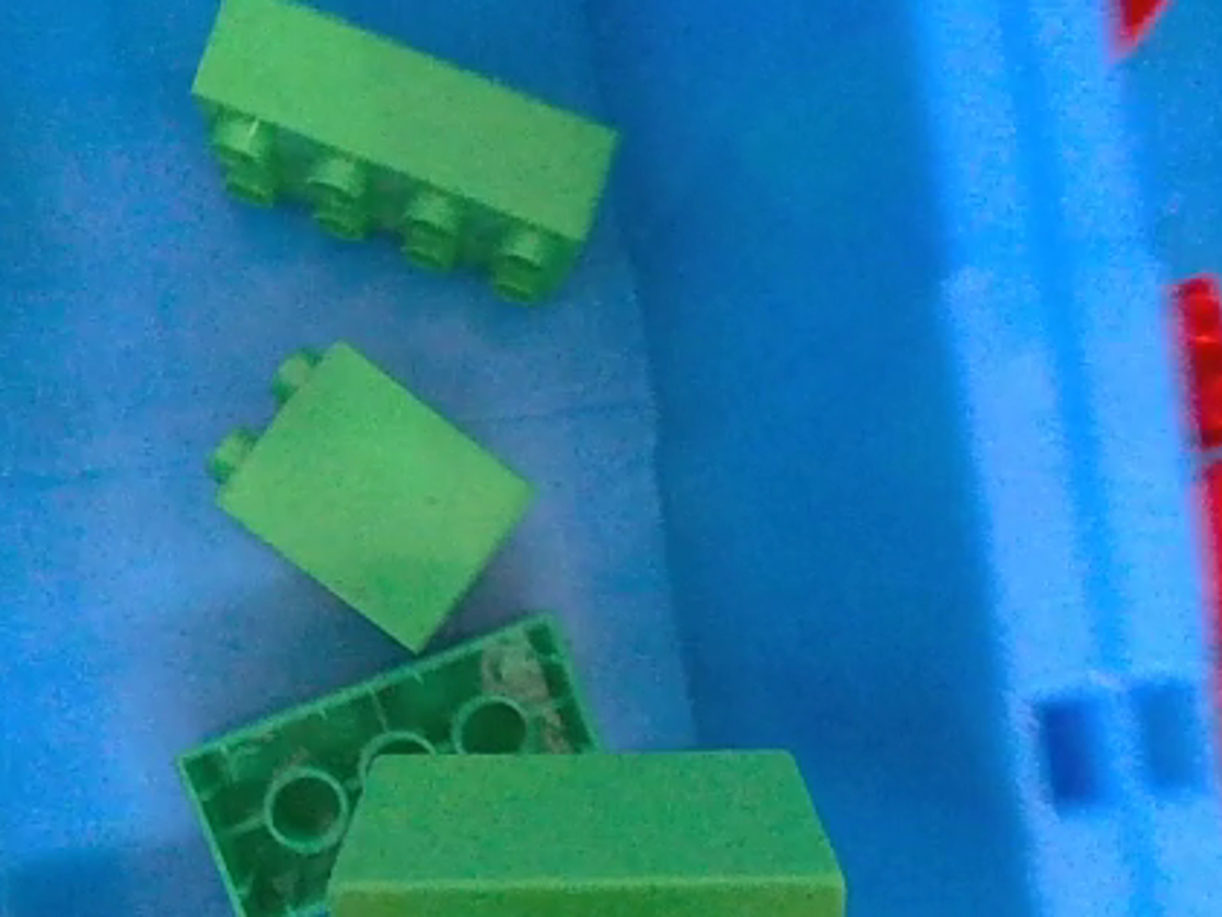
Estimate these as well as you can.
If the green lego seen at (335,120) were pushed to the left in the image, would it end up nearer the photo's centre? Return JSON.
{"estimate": "no"}
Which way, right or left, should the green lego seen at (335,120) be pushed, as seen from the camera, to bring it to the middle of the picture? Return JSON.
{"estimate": "right"}
